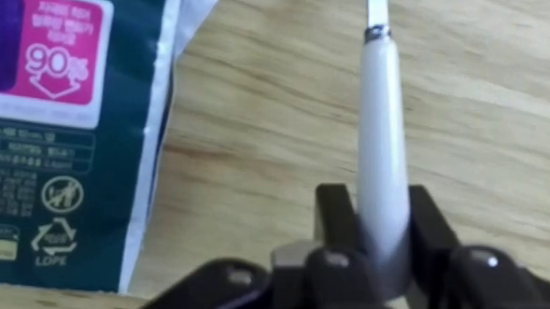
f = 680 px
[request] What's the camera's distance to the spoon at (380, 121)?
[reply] Roughly 0.168 meters.
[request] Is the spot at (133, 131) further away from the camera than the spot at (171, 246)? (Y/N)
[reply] N.
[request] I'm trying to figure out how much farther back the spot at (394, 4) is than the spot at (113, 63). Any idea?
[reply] 0.045 meters.
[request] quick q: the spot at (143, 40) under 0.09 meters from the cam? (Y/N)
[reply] N.
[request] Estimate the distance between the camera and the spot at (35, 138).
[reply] It's 0.176 meters away.
